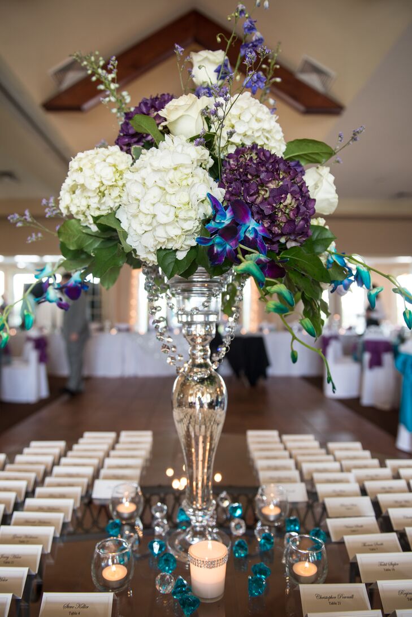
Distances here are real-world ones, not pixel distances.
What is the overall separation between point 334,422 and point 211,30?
4151mm

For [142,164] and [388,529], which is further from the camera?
[388,529]

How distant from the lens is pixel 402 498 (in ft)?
3.35

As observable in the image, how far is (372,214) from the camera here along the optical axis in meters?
9.61

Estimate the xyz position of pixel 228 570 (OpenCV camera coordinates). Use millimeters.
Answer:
(41, 486, 819)

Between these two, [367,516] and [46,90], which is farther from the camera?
[46,90]

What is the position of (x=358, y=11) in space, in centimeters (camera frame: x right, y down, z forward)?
(118, -230, 343)

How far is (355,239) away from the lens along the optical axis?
977cm

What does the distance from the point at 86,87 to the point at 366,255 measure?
6994 millimetres

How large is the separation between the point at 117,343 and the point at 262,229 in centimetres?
652

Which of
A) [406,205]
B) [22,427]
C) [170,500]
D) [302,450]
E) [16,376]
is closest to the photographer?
[170,500]

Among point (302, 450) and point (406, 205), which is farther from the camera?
point (406, 205)

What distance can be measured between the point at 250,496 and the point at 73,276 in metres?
0.70

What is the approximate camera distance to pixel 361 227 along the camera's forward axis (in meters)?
9.79

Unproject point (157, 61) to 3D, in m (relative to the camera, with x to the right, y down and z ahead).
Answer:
(-0.51, -2.61, 4.66)

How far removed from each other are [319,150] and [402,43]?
132 inches

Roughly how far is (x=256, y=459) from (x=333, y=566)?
470mm

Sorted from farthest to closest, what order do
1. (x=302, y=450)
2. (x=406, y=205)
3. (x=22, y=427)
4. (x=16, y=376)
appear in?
(x=406, y=205) → (x=16, y=376) → (x=22, y=427) → (x=302, y=450)

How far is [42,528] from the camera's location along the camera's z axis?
88 cm

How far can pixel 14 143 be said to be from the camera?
237 inches

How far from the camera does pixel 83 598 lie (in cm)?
68

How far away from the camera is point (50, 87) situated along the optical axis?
4723 mm

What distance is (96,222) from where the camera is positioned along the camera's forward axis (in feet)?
2.64
